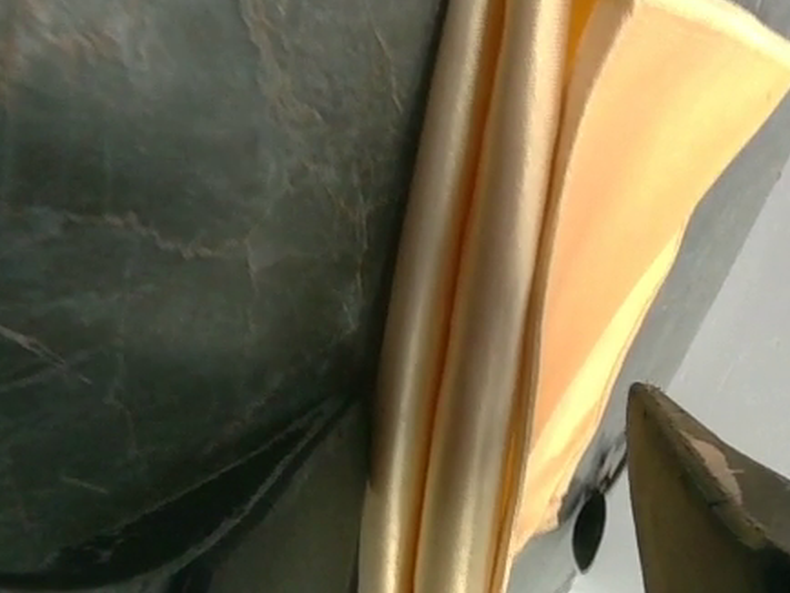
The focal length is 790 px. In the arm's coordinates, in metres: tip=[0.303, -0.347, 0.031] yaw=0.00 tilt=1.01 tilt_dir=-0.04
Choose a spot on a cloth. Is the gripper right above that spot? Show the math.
Cloth: pixel (592, 33)
Spot straight below the gripper: (391, 352)
Gap right in the picture ≈ 0.037 m
Gap up in the picture ≈ 0.058 m
Picture right, in the arm's axes = (cos(yaw), sin(yaw)) = (cos(0.00), sin(0.00)) = (1.000, 0.000)
Picture up, in the arm's axes = (-sin(yaw), cos(yaw)) = (0.000, 1.000)
Move = gap right · picture right + gap up · picture up = 0.037 · (1.000, 0.000) + 0.058 · (0.000, 1.000) = (0.037, 0.058) m
Goal = tip + move = (0.303, -0.347) + (0.037, 0.058) = (0.340, -0.289) m
Length of the move = √(0.037² + 0.058²) = 0.069 m
Lined up (within 0.02 m)? 0.069 ≥ 0.02, so no
